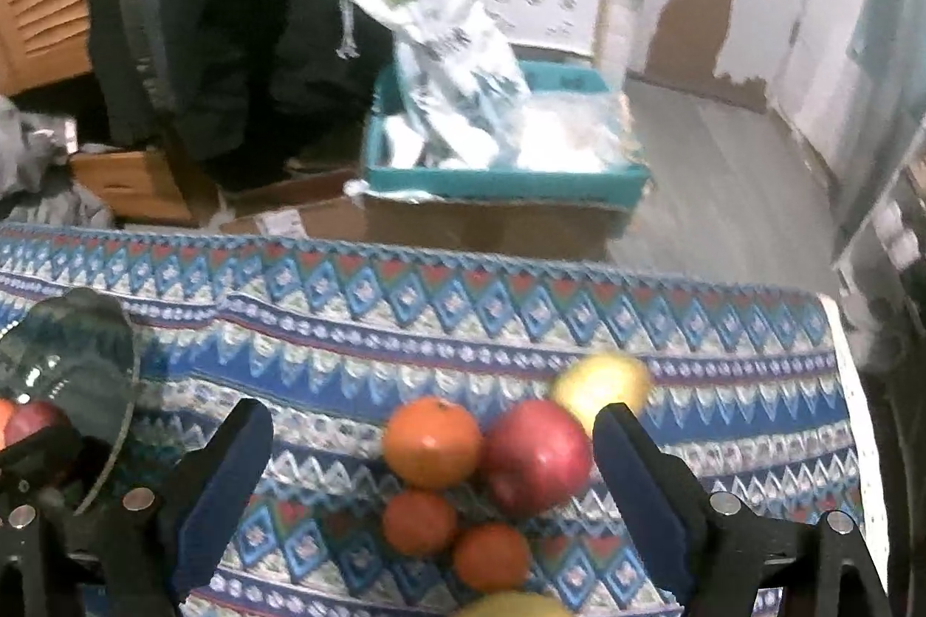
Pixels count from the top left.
Q1. what move in the camera's directions, left/right, up/down and forward/back, gets the large orange tomato-like fruit at pixel (433, 440) to where the dark red apple at pixel (534, 463) is? [millimeters] Positive means right and down and forward.
A1. 58, 9, -20

Q2. Quick check: is the large orange tomato-like fruit at pixel (433, 440) more than 79 millimetres wide? Answer yes or no.
A2. no

